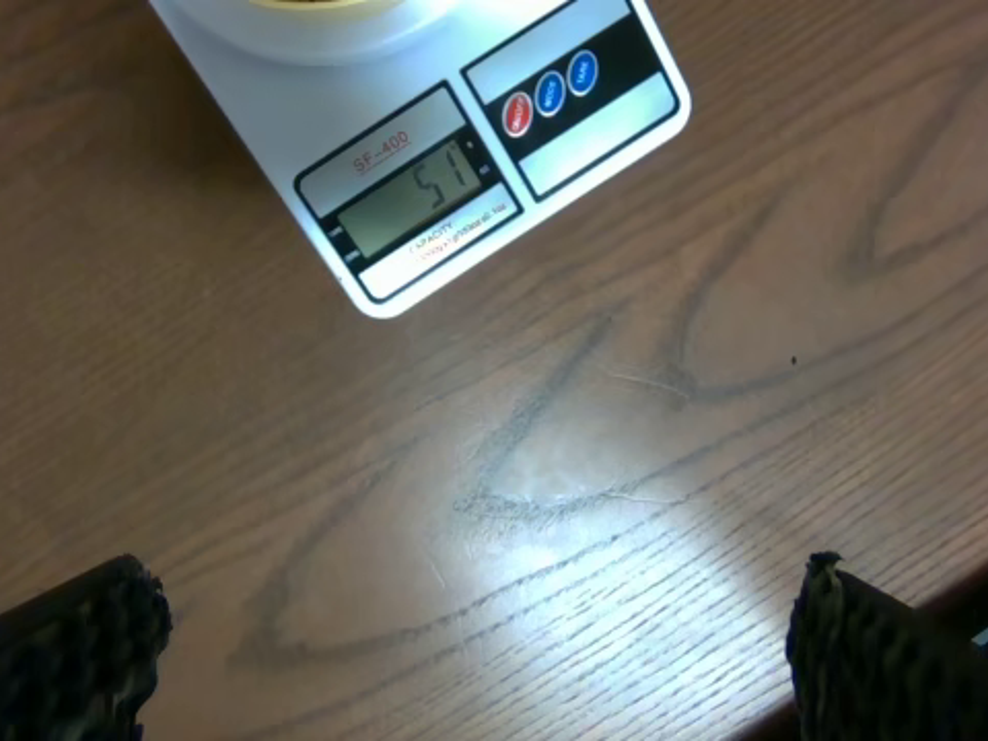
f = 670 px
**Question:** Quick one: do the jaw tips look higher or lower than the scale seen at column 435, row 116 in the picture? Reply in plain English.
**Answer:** In the picture, the jaw tips appear lower than the scale seen at column 435, row 116.

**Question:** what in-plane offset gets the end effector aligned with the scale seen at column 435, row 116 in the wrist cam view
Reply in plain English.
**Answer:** About 0.018 metres left and 0.049 metres up.

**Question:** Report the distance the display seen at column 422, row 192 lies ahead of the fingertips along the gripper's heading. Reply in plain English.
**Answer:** Roughly 0.182 metres.

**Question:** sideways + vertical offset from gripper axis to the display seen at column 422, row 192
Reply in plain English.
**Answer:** The alignment correction needed for the display seen at column 422, row 192 in the gripper frame is 0.023 metres left and 0.022 metres up.

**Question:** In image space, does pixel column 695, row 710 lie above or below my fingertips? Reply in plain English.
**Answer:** In the 2D image, pixel column 695, row 710 is below the fingertips.

